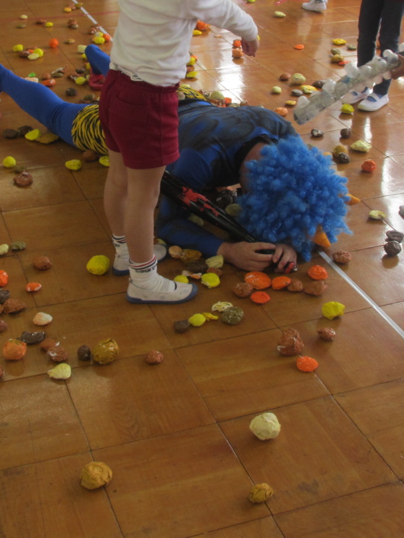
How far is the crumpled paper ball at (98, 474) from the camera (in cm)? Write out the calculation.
Edge pixels: (80, 475), (112, 475)
Real size: about 7.9 cm
Size in the image = 112 - 80 = 32 px
Focal length: about 770 px
Distance = focal length * real size / size in the image = 770 * 7.9 / 32 = 190.1 cm
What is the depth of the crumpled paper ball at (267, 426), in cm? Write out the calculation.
Edge pixels: (248, 426), (281, 426)
Real size: about 8.5 cm
Size in the image = 281 - 248 = 33 px
Distance = focal length * real size / size in the image = 770 * 8.5 / 33 = 198.3 cm
